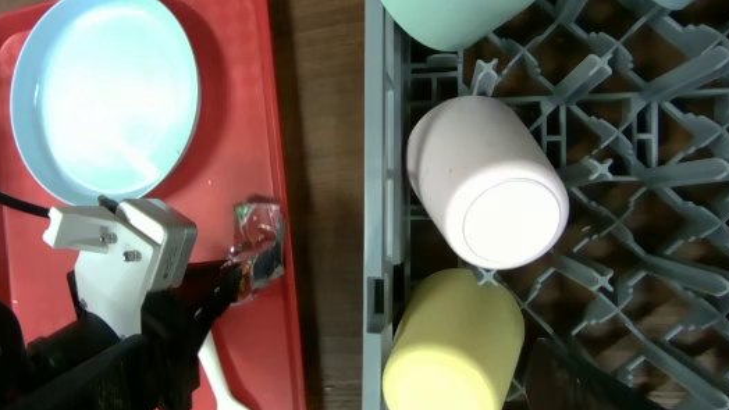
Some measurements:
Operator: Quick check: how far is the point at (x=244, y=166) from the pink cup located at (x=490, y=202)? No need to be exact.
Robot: 22 cm.
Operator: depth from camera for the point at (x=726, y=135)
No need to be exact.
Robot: 27 cm.
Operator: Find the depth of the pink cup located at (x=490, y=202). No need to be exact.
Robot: 20 cm.
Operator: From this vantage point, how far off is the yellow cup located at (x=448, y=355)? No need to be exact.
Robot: 21 cm.
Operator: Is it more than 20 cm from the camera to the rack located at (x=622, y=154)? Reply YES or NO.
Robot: YES.
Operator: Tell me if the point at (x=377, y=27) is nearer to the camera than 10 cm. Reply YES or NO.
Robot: NO.
